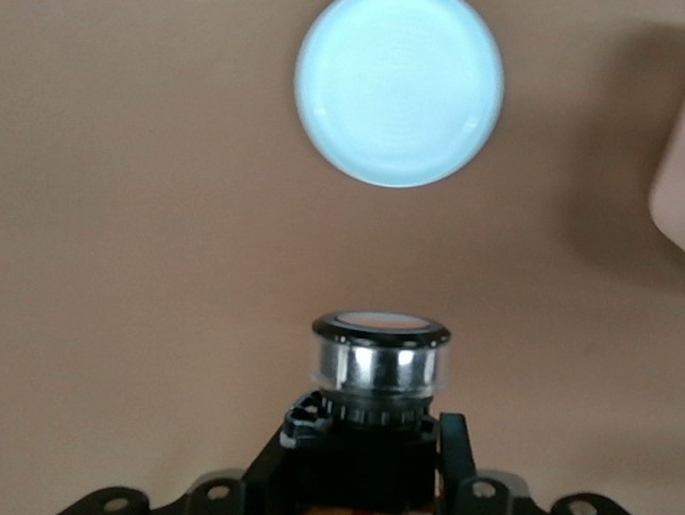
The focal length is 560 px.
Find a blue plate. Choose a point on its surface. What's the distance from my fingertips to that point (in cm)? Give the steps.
Where the fingertips would meet: pixel (371, 464), depth ≈ 16.4 cm
Blue plate: pixel (399, 80), depth ≈ 52.5 cm
Forward = object depth - fingertip depth = 52.5 - 16.4 = 36.1 cm
Right of the fingertips ≈ 0.4 cm
Down from the fingertips ≈ -22.3 cm
Distance = √(forward² + right² + down²) = √(36.1² + 0.4² + (-22.3)²) = 42.4 cm
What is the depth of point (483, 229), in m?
0.590
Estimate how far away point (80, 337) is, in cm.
60.2
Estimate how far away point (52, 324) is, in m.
0.595
